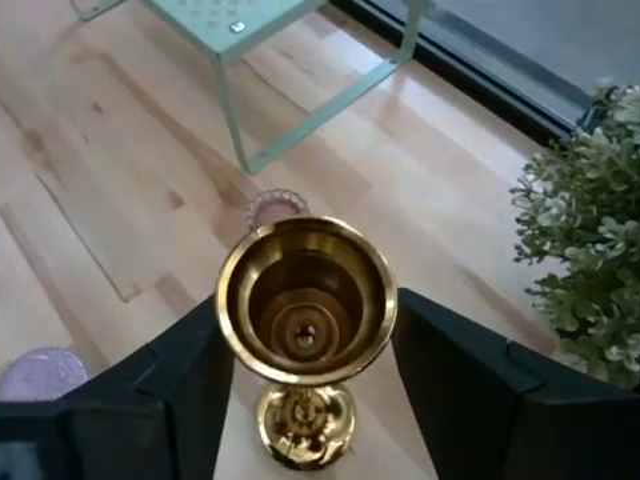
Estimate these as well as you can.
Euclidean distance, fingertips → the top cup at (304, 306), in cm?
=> 0.6 centimeters
